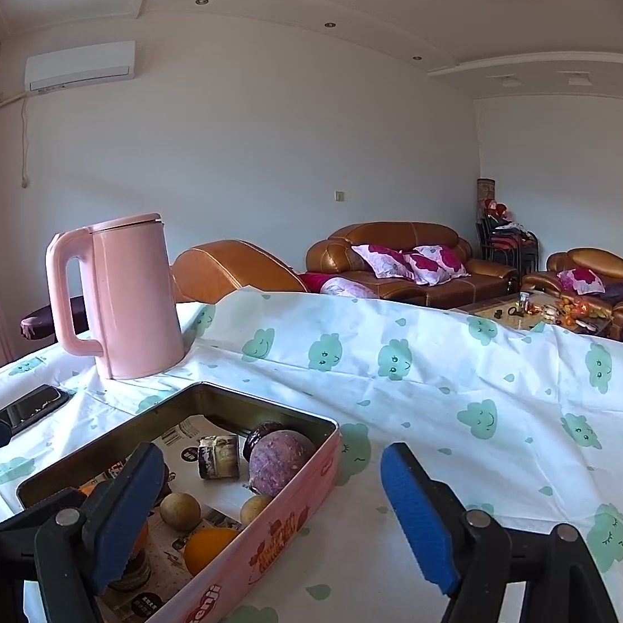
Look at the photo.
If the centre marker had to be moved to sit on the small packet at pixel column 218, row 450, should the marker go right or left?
Left.
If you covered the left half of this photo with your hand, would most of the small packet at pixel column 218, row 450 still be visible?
No.
